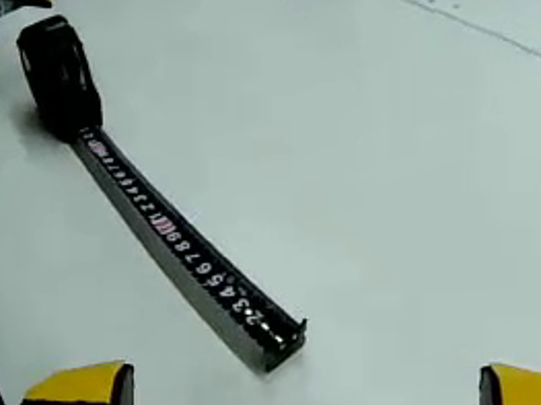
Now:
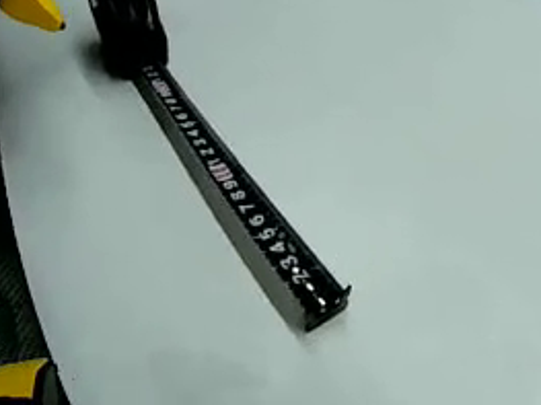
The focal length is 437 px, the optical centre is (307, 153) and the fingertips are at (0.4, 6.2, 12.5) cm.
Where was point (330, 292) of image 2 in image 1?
[286, 328]
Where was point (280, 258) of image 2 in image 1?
[232, 302]
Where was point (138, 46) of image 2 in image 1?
[73, 108]
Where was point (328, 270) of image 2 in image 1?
[281, 308]
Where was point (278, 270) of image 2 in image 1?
[231, 314]
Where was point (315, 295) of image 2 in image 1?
[271, 333]
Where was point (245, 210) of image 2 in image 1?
[192, 260]
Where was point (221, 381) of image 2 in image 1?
out of view
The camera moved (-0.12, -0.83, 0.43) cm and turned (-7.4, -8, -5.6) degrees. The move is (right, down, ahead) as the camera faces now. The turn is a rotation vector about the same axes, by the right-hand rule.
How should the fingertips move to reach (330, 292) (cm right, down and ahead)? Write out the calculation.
Match in image 1: (286, 328)
Lens distortion: too large to triangulate
Depth by eye ≈ 19.6 cm
Right of the camera ≈ 1.1 cm
Down from the camera ≈ 6.4 cm
From the fingertips = (right, down, depth) − fingertips = (1.1, 6.4, 19.6) − (0.4, 6.2, 12.5) = (0.7, 0.2, 7.1) cm
Between the fingers? no
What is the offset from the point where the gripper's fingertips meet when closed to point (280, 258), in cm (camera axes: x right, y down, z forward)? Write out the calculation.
Match in image 1: (232, 302)
Lens distortion: too large to triangulate
Depth by eye ≈ 21.1 cm
Right of the camera = (x − centre x) × depth / focal length = (280 − 307) × 21.1 / 437 = -1.3 cm
Down from the camera = (y − centre y) × depth / focal length = (258 − 153) × 21.1 / 437 = 5.1 cm
From the fingertips = (right, down, depth) − fingertips = (-1.3, 5.1, 21.1) − (0.4, 6.2, 12.5) = (-1.7, -1.1, 8.6) cm
Between the fingers? no
